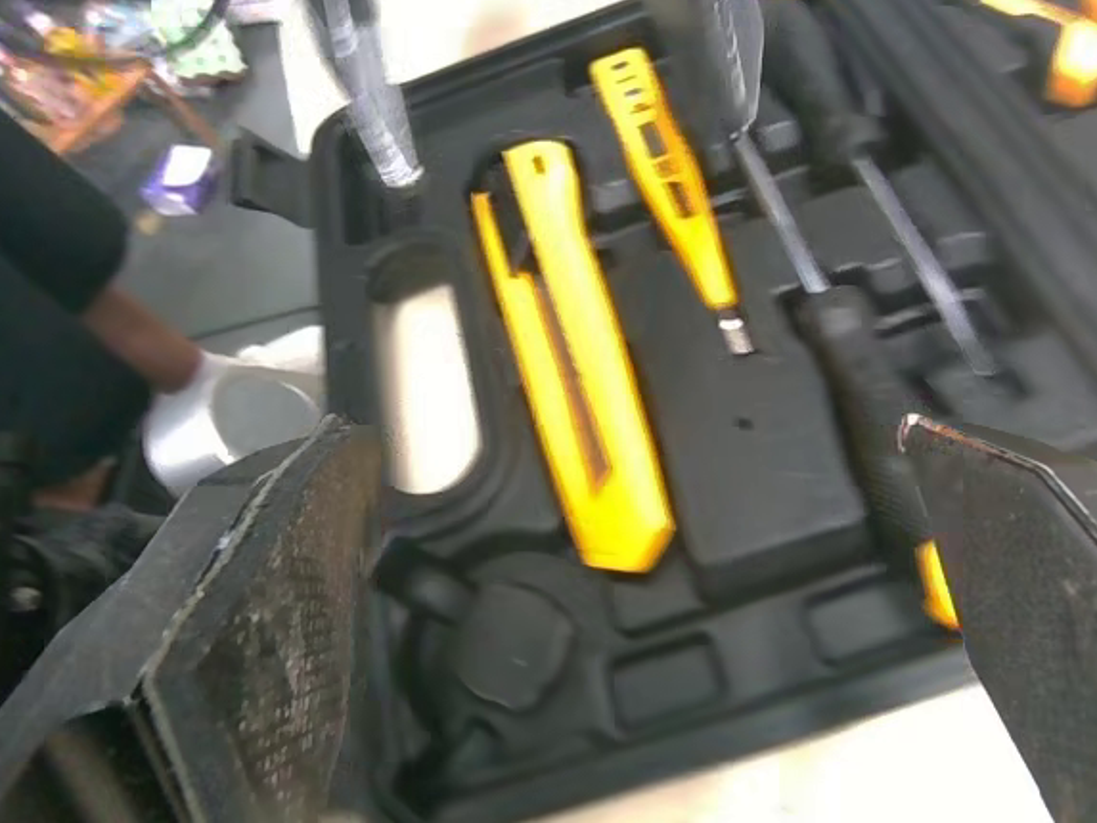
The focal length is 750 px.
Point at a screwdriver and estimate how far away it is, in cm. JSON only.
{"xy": [665, 171], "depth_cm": 22.9}
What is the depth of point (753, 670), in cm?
15.9
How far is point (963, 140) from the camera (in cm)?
20.6
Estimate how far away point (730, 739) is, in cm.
15.0
